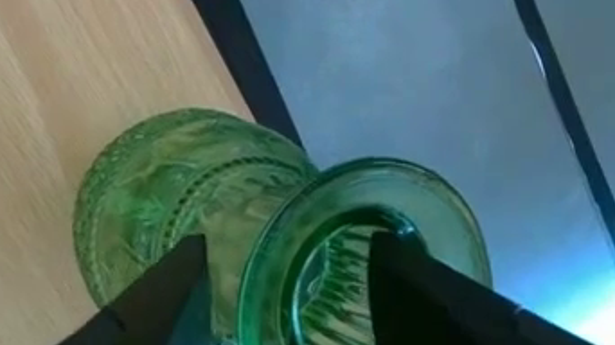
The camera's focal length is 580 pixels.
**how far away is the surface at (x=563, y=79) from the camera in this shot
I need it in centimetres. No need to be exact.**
Estimated at 182 cm.

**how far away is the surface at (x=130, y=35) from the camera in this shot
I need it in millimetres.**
About 206 mm from the camera.

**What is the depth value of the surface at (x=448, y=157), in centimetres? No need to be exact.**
Maybe 160 cm.

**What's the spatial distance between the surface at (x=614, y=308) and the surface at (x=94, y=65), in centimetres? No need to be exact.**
I'd say 210 cm.

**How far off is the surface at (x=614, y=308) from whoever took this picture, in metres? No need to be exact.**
The surface at (x=614, y=308) sits about 1.97 m away.

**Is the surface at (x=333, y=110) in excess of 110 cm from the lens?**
Yep.

